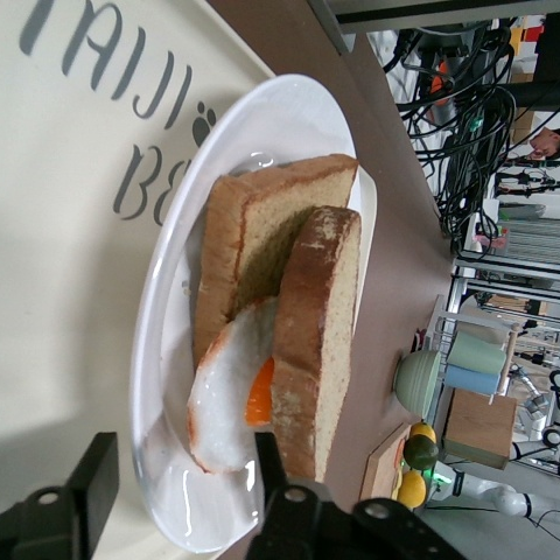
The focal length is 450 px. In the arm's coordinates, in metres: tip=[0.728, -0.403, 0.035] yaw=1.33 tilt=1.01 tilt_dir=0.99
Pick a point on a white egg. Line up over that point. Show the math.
White egg: pixel (222, 438)
Spot straight below the gripper: (160, 444)
Gap right in the picture: about 0.030 m
Gap up in the picture: about -0.015 m
Picture right, in the arm's axes = (cos(yaw), sin(yaw)) = (cos(1.33), sin(1.33)) = (0.238, 0.971)
Picture up, in the arm's axes = (-sin(yaw), cos(yaw)) = (-0.971, 0.238)
Move = gap right * picture right + gap up * picture up = 0.030 * (0.238, 0.971) + (-0.015) * (-0.971, 0.238) = (0.022, 0.026) m
Target = tip + move = (0.728, -0.403) + (0.022, 0.026) = (0.750, -0.377) m
Length of the move = sqrt(0.022^2 + 0.026^2) = 0.034 m
Lined up to begin with (within 0.02 m)? 0.034 >= 0.02, so no
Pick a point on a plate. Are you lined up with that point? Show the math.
Plate: pixel (288, 119)
Spot straight below the gripper: (160, 444)
Gap right in the picture: about 0.101 m
Gap up in the picture: about 0.112 m
Picture right, in the arm's axes = (cos(yaw), sin(yaw)) = (cos(1.33), sin(1.33)) = (0.238, 0.971)
Picture up, in the arm's axes = (-sin(yaw), cos(yaw)) = (-0.971, 0.238)
Move = gap right * picture right + gap up * picture up = 0.101 * (0.238, 0.971) + 0.112 * (-0.971, 0.238) = (-0.085, 0.125) m
Target = tip + move = (0.728, -0.403) + (-0.085, 0.125) = (0.643, -0.278) m
Length of the move = sqrt((-0.085)^2 + 0.125^2) = 0.151 m
Lined up (within 0.02 m)? 0.151 >= 0.02, so no
